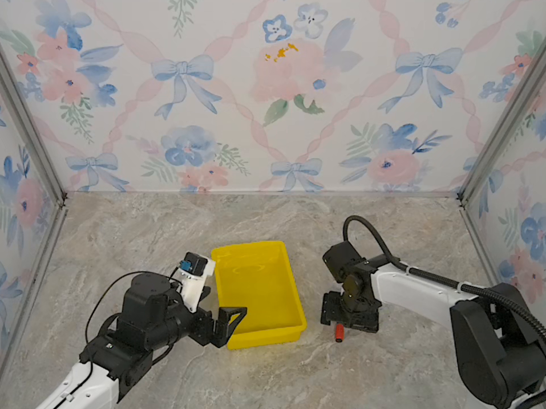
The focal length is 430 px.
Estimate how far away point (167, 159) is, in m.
1.17
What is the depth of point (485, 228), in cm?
118.3
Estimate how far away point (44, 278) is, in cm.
105.3
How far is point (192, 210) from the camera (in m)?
1.19
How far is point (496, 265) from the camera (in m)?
1.13
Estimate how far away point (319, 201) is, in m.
1.21
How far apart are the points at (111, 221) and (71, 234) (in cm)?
11.1
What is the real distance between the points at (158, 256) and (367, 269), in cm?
56.6
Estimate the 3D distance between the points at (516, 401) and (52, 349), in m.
0.86
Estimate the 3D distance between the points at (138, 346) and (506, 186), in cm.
100.7
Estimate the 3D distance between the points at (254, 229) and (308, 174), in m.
0.23
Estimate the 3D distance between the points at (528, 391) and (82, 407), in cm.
55.5
